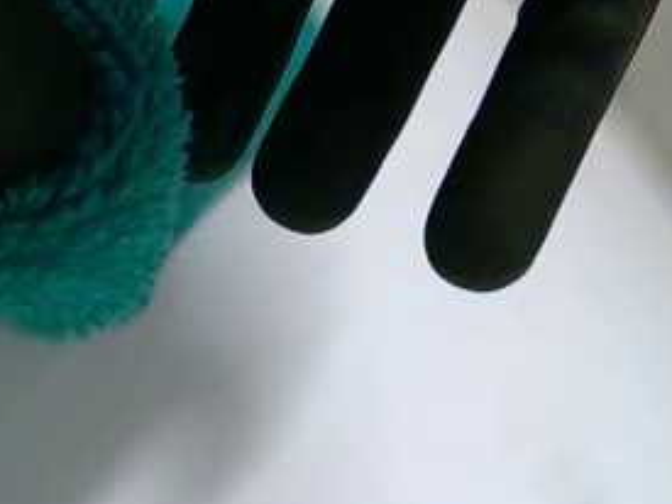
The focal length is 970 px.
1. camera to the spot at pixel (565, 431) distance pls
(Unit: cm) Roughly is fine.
about 34 cm
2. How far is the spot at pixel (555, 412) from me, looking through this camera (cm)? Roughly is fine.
about 34 cm
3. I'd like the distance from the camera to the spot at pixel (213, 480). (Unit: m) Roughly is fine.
about 0.19 m
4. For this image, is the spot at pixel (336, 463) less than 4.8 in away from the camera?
nope
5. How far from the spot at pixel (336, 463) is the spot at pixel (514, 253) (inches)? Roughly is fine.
about 4 in
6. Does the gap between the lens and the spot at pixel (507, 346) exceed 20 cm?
yep
